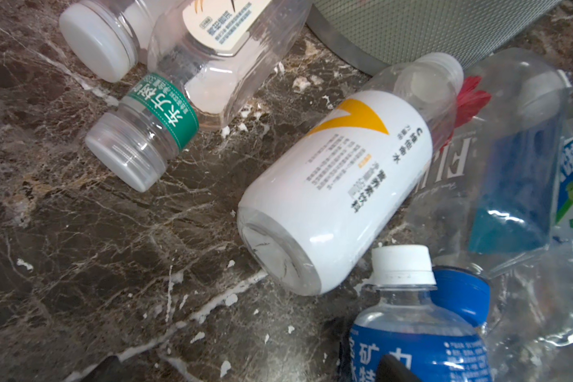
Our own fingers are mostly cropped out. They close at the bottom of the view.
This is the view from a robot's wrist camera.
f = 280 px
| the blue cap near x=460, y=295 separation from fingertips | 13 cm |
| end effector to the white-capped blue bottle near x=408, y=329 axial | 3 cm |
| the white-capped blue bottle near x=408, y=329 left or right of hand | Right |
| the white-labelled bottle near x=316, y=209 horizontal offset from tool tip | Right 3 cm |
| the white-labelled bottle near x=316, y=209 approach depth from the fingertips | 5 cm |
